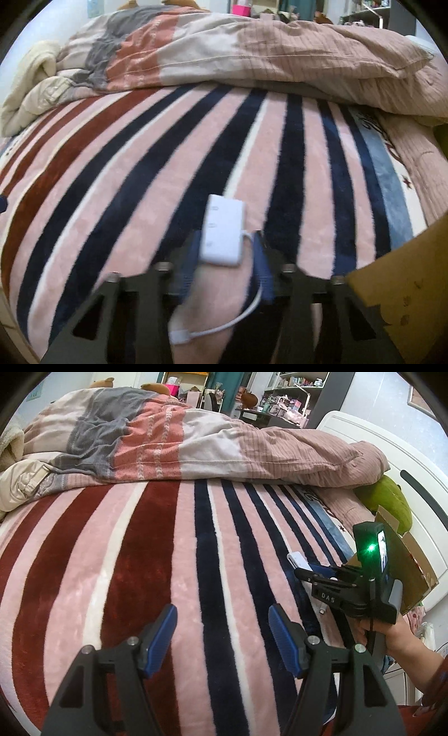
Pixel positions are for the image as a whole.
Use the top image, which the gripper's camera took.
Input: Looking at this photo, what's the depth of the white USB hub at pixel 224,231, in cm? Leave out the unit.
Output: 11.8
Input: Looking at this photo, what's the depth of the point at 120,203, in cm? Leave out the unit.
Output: 13.7
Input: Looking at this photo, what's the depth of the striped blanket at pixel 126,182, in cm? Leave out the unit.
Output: 15.0
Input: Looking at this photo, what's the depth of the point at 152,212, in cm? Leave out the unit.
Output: 13.5
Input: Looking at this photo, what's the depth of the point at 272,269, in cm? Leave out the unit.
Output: 8.0
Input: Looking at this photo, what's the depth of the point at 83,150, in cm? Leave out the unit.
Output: 17.5
